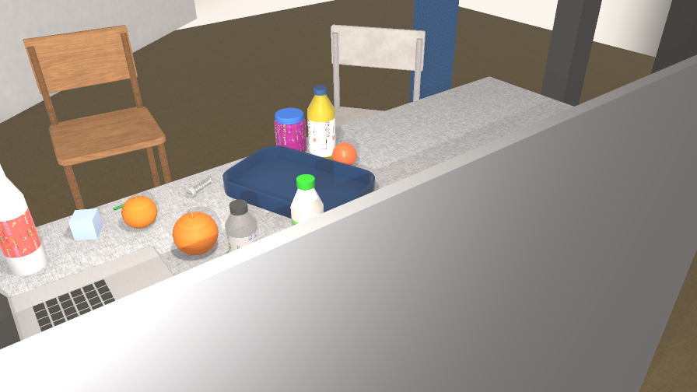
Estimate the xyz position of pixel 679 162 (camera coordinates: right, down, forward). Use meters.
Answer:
(0.643, -0.064, 1.088)

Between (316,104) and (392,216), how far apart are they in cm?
69.0

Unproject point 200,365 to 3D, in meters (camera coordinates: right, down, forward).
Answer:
(-0.138, 0.158, 0.523)

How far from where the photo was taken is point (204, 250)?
3.279 feet

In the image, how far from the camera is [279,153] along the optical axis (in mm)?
1317

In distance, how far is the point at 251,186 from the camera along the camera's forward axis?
48.04 inches

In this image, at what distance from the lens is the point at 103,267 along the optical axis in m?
0.977

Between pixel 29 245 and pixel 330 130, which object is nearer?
pixel 29 245

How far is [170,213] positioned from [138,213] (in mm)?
87

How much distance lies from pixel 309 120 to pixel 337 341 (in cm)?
71.4

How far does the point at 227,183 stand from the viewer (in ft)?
3.846

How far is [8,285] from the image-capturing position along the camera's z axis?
95.8 centimetres

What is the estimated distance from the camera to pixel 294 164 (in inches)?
51.22

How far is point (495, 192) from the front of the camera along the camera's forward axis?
71.7 cm

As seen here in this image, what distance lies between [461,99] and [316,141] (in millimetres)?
551

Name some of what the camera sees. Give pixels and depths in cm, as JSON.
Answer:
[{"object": "cube", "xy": [85, 224], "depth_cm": 104.8}, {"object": "bottle", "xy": [321, 124], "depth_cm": 126.0}, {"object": "tray", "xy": [281, 174], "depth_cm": 126.2}, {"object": "bolt", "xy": [194, 190], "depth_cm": 117.9}]

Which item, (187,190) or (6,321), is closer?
(6,321)

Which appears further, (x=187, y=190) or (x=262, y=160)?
(x=262, y=160)
